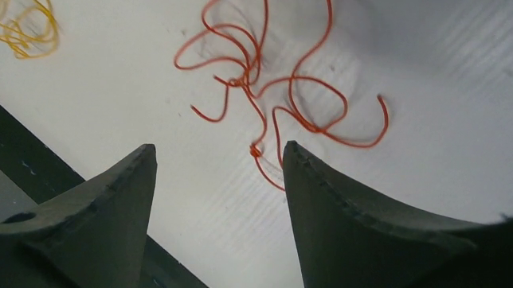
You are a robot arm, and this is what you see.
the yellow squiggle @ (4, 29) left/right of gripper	Left.
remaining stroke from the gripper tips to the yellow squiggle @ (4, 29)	0.19 m.
